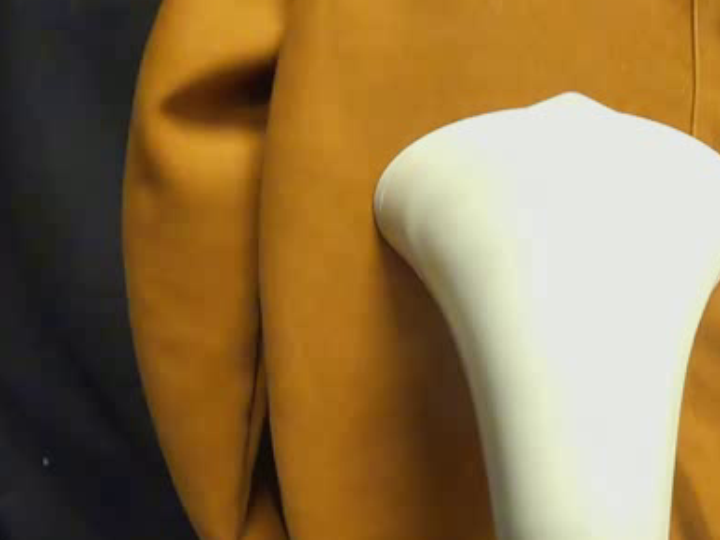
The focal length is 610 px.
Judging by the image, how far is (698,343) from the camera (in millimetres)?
166

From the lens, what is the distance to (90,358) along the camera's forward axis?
0.668 meters

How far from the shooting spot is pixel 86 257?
642 mm

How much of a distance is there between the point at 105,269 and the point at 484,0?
0.578m

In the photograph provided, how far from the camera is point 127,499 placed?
71.9 centimetres

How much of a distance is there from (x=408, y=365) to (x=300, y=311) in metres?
0.038

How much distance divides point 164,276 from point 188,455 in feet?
0.256

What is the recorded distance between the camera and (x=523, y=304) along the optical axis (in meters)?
0.113

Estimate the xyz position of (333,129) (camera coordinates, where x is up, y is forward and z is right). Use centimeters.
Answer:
(4.8, 18.0, -1.0)

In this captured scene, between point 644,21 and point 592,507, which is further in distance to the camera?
point 644,21

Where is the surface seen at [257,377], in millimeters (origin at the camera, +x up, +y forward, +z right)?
(-41, 211, -37)

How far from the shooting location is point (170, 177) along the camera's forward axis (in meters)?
0.189

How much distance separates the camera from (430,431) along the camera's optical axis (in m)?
0.181

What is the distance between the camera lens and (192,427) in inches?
8.45

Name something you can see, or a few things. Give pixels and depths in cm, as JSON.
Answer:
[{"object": "white plastic garment steamer", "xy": [568, 418], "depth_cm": 10.1}, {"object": "mustard-brown button-front jacket", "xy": [430, 45], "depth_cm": 17.3}]

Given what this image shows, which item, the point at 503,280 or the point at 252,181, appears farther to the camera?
the point at 252,181

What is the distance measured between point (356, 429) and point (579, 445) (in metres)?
0.098

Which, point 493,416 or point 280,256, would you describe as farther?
point 280,256
